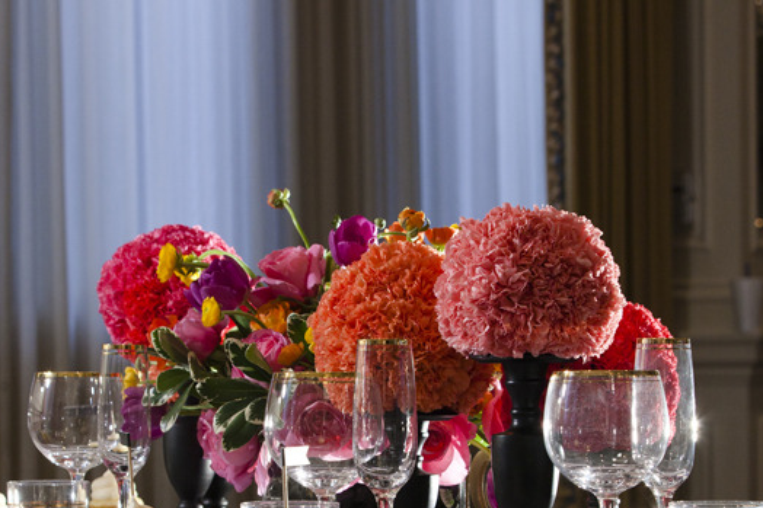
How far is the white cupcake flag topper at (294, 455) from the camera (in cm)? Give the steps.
Edges: (282, 457), (308, 457)
Actual size ~ 2.3 cm
Size in the image = 308 - 282 = 26 px
Focal length ~ 2540 px
Distance = focal length * actual size / size in the image = 2540 * 2.3 / 26 = 224.7 cm
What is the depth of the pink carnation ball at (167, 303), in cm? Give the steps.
Edges: (213, 232), (114, 343)
Actual size ~ 16.1 cm
Size in the image = sqrt((213 - 114)**2 + (343 - 232)**2) = 149 px
Distance = focal length * actual size / size in the image = 2540 * 16.1 / 149 = 274.5 cm
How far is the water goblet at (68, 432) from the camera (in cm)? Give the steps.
Edges: (69, 371), (72, 480)
Actual size ~ 10.8 cm
Size in the image = sqrt((72 - 69)**2 + (480 - 371)**2) = 109 px
Distance = focal length * actual size / size in the image = 2540 * 10.8 / 109 = 251.7 cm
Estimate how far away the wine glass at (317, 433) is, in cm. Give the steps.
Edges: (321, 372), (321, 500)
Actual size ~ 11.3 cm
Size in the image = 500 - 372 = 128 px
Distance = focal length * actual size / size in the image = 2540 * 11.3 / 128 = 224.2 cm
